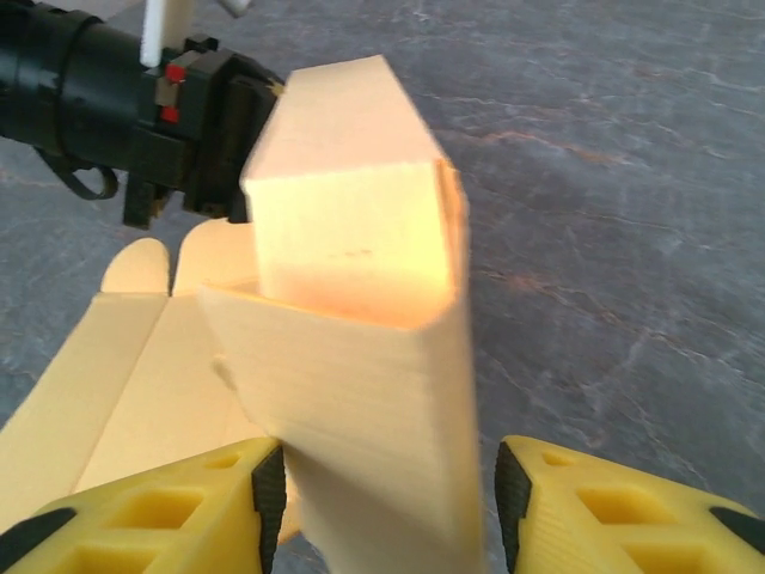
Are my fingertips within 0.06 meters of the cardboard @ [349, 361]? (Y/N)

Y

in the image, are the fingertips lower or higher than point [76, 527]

higher

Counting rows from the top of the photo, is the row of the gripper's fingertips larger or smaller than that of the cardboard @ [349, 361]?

larger

